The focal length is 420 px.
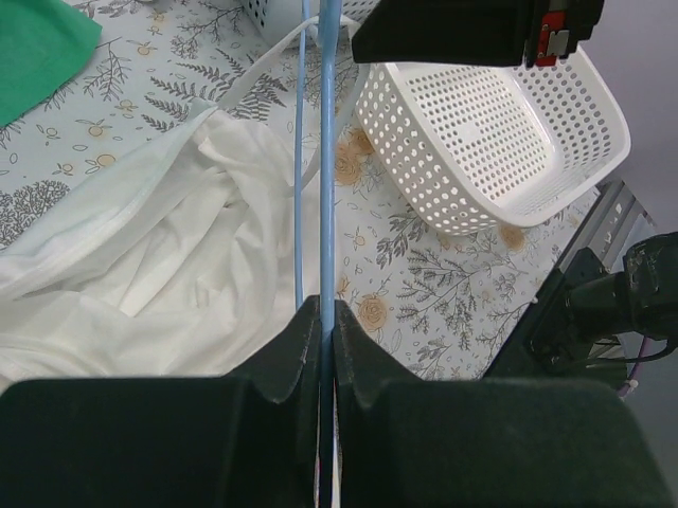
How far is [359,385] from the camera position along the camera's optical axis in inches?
2.87

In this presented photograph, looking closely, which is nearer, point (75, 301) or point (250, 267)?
point (75, 301)

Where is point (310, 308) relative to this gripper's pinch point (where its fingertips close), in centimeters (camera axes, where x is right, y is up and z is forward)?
(-0.5, 0.2, -2.0)

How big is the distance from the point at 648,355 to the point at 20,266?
628mm

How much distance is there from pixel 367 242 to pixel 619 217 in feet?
1.498

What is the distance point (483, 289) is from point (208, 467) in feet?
1.387

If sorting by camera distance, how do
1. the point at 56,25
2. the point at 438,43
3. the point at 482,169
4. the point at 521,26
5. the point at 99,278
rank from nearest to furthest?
the point at 521,26 < the point at 438,43 < the point at 99,278 < the point at 56,25 < the point at 482,169

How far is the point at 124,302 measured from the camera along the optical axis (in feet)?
0.863

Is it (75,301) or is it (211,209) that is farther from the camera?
(211,209)

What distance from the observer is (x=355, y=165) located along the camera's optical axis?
1.295 feet

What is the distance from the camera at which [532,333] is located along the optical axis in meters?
0.425

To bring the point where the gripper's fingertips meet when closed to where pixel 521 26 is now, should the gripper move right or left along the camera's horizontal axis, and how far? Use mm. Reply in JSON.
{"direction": "right", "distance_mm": 78}

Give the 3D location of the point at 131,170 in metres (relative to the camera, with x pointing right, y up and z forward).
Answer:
(-0.124, 0.054, 0.258)

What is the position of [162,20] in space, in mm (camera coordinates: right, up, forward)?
(-143, 202, 350)

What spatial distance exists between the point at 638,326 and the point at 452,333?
0.591 feet

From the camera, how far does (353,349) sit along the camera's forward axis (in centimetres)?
9.4

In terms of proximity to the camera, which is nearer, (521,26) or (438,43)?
(521,26)

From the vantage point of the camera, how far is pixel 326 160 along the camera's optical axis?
0.120m

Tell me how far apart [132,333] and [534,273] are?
415 mm

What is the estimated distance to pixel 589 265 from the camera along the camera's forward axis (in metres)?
0.514

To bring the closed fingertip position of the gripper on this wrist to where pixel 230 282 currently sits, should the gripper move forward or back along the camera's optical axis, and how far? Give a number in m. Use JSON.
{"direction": "forward", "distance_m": 0.116}

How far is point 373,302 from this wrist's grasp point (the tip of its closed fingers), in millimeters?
206

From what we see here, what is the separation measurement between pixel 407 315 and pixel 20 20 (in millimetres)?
363

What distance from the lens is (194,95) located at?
1.115 feet

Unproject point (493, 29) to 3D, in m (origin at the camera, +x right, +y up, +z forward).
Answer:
(0.070, 0.098, 0.177)

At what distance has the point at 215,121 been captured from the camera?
31.1 centimetres

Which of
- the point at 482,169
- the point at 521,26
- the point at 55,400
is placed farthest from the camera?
the point at 482,169
